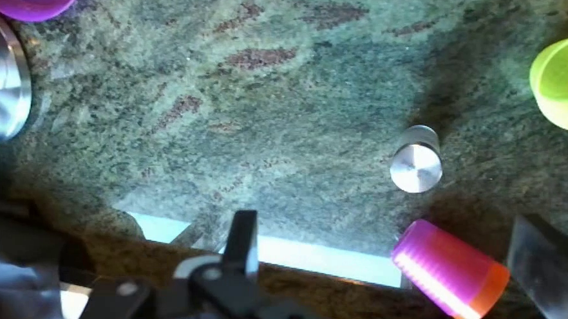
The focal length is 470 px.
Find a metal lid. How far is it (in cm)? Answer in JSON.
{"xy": [417, 164], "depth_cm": 41.9}
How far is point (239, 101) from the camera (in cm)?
54.1
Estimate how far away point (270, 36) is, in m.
0.508
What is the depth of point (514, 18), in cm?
44.5
